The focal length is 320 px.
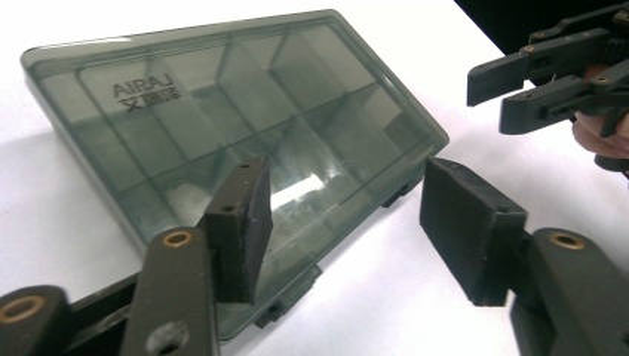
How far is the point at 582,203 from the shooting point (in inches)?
14.56

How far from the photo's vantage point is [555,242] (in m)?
0.067

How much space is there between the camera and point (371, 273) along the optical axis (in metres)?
0.199

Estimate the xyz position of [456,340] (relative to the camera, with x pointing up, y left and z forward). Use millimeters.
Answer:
(-102, -89, 202)

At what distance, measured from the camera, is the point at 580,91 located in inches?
6.72

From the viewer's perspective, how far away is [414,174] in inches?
7.80

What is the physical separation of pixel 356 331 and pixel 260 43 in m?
0.177

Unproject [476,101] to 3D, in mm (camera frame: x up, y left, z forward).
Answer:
(50, -106, 209)

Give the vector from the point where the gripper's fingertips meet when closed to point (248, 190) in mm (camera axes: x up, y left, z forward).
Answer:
(-1, 27, -27)

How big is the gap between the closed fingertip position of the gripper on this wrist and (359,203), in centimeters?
5.8

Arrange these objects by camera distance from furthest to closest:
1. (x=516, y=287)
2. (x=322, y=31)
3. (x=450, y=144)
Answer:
(x=450, y=144) → (x=322, y=31) → (x=516, y=287)

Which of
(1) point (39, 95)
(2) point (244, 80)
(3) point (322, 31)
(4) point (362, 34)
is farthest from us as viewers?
(4) point (362, 34)

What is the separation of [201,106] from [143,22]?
10.9cm

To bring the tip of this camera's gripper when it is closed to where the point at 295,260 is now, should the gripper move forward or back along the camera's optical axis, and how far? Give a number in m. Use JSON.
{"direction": "forward", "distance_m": 0.027}

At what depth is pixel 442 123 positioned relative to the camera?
0.322 meters

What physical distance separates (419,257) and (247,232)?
0.572ft

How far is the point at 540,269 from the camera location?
63 mm

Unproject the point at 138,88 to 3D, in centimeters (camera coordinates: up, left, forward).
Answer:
(4.1, 8.0, 14.5)

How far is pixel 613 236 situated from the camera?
1.189ft

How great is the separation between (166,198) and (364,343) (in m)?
0.128

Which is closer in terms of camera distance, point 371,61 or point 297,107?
point 297,107

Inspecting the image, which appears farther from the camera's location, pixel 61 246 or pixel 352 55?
pixel 352 55

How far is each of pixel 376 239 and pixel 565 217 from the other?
25.9 cm

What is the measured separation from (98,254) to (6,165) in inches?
2.23

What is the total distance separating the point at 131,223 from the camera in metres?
0.115

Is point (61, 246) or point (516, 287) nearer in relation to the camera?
point (516, 287)

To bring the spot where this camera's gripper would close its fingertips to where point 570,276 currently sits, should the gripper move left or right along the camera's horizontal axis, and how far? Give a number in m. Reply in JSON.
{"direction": "right", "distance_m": 0.037}
